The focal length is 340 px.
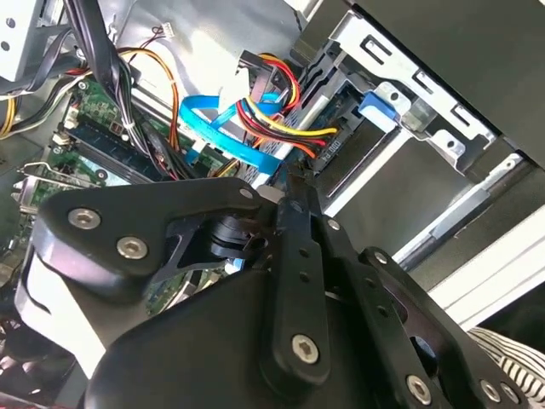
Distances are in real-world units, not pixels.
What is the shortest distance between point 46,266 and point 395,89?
0.448ft

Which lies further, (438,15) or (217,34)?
(217,34)

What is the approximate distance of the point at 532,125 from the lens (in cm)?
13.2

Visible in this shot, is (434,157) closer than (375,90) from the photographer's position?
No

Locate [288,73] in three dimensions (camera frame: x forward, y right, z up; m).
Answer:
(0.189, 0.010, 0.073)

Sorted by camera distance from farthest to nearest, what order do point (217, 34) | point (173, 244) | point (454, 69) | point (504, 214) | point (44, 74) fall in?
point (217, 34)
point (44, 74)
point (504, 214)
point (454, 69)
point (173, 244)

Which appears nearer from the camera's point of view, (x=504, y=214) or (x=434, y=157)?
(x=504, y=214)

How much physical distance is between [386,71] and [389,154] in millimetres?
44

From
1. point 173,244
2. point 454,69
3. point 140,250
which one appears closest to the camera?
point 140,250

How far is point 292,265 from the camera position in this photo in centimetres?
8.4

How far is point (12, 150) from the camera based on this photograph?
301 mm

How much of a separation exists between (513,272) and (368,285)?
411 millimetres

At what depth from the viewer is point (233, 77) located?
0.516 feet

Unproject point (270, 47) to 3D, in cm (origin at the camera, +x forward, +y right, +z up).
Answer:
(28.1, 0.0, 13.0)

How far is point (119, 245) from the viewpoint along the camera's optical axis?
2.78 inches

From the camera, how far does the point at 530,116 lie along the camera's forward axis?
0.130m

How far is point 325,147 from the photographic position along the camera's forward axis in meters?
0.149

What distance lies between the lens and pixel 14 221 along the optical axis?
35.7 centimetres

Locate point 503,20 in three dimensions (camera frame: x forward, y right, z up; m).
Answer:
(0.114, 0.080, 0.062)

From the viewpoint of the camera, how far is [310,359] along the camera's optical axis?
6.2 cm

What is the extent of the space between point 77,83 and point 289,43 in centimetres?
18.2

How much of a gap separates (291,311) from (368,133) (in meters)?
0.111

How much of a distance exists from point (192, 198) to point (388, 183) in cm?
19.5
